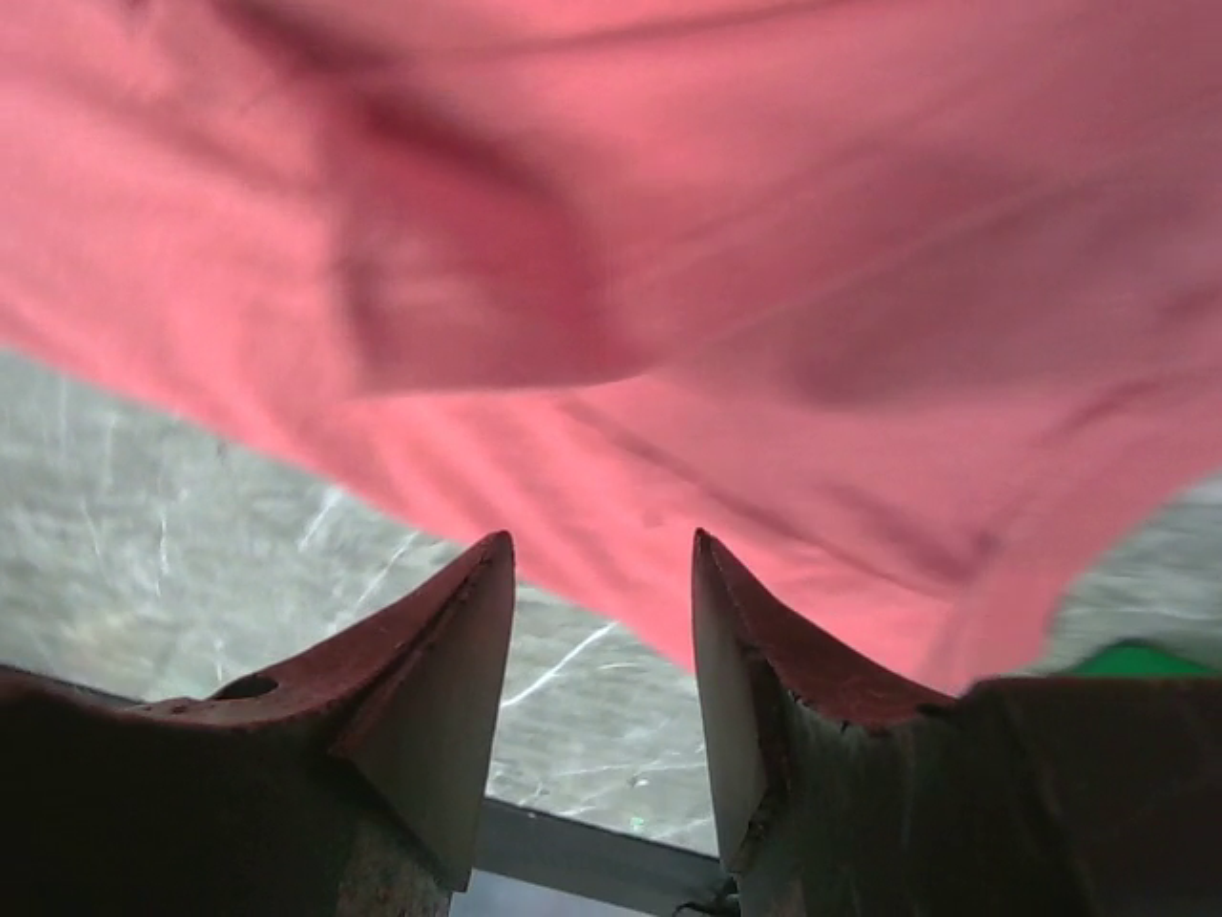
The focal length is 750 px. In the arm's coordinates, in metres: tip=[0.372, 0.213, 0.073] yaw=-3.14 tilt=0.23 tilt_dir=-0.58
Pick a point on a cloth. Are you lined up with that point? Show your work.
Cloth: pixel (842, 285)
Where the gripper would land: (649, 382)
Error right in the picture ≈ 0.042 m
Error up in the picture ≈ 0.032 m
Picture right, in the arm's axes = (cos(yaw), sin(yaw)) = (cos(-3.14), sin(-3.14)) = (-1.000, -0.002)
Picture up, in the arm's axes = (-sin(yaw), cos(yaw)) = (0.002, -1.000)
Move = error right × picture right + error up × picture up = 0.042 × (-1.000, -0.002) + 0.032 × (0.002, -1.000) = (-0.042, -0.032) m
Target = tip + move = (0.372, 0.213) + (-0.042, -0.032) = (0.330, 0.181) m
Length of the move = √((-0.042)² + (-0.032)²) = 0.053 m
Lined up (within 0.02 m)? 0.053 ≥ 0.02, so no
